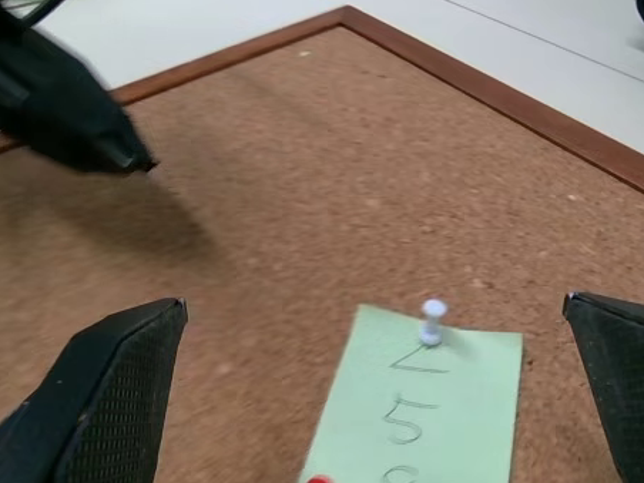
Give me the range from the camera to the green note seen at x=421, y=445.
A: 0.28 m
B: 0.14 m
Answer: B
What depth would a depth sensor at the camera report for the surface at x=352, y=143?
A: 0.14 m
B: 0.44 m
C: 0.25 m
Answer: C
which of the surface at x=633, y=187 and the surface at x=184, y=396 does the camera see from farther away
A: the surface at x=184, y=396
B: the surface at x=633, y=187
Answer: B
